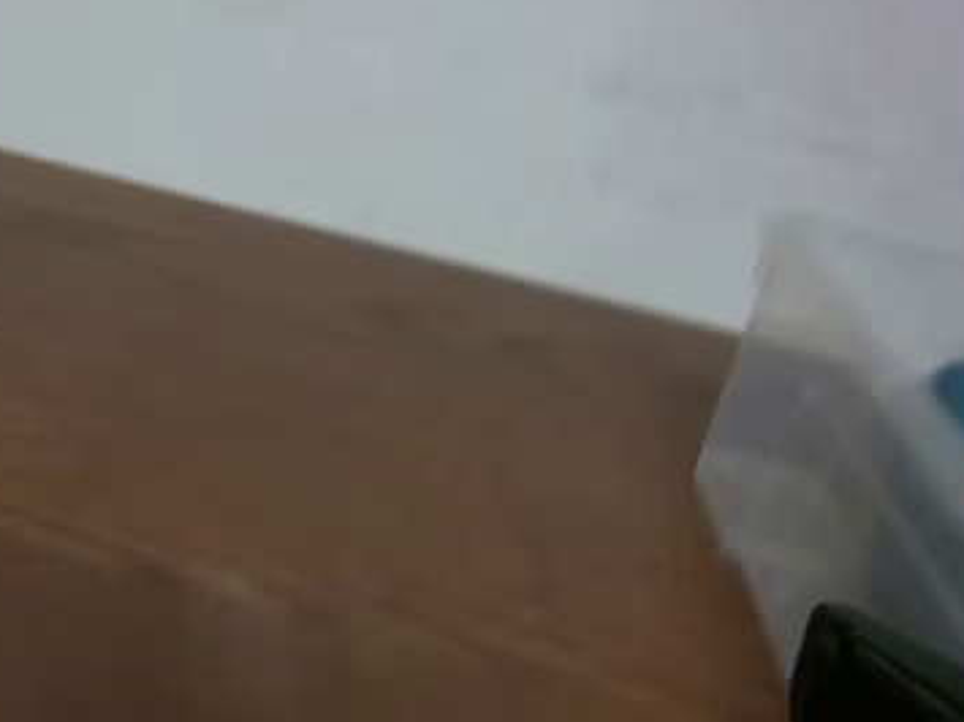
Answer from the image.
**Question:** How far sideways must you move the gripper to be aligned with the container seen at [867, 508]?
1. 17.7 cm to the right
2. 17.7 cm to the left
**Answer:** 1

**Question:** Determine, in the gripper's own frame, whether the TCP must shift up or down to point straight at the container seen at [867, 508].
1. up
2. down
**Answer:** 2

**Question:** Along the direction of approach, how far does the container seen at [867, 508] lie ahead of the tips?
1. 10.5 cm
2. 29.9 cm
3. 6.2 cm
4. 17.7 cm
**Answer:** 4

